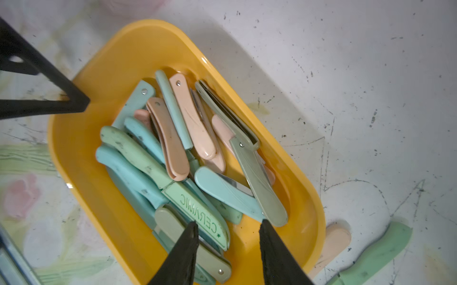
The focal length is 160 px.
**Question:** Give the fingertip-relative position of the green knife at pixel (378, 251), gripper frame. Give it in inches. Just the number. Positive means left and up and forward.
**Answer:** [-6.2, -3.3, 1.5]

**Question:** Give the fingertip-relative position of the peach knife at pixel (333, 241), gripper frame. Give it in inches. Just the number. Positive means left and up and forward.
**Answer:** [-4.4, -3.1, 1.8]

